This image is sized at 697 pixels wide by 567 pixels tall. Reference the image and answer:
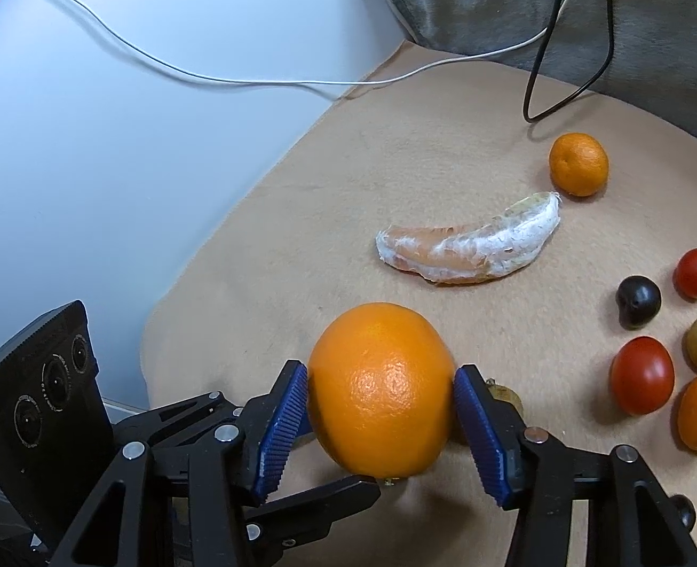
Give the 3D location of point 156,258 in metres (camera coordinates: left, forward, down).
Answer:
(0.201, 0.302, -0.026)

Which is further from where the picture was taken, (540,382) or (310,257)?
(310,257)

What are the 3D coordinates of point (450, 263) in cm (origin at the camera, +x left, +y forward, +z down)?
(-5.1, 15.8, -1.0)

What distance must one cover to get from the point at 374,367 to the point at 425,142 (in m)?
0.185

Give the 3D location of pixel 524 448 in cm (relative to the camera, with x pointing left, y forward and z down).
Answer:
(-4.4, 6.7, 4.2)

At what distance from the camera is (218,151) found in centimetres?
28.0

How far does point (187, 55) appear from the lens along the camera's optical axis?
209 millimetres

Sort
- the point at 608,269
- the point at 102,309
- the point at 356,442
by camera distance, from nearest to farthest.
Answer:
the point at 356,442 < the point at 608,269 < the point at 102,309

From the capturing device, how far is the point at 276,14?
222 mm

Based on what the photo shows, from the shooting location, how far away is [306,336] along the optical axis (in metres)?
0.201

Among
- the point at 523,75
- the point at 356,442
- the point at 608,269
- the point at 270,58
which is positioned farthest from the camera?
the point at 270,58

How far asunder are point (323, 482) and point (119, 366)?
0.331 meters

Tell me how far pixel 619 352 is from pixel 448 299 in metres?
0.092

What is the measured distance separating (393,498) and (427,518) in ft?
0.065

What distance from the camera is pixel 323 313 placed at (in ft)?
0.663

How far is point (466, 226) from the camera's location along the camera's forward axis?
0.557 ft

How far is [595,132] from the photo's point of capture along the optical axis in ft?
0.516

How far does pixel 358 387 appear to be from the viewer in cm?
11.0

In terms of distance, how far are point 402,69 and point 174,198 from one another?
26.5cm

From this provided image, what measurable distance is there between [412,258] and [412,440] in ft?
0.319

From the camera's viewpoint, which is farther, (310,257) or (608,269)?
(310,257)

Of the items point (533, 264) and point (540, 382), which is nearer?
point (540, 382)

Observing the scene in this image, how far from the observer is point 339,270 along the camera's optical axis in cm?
21.2
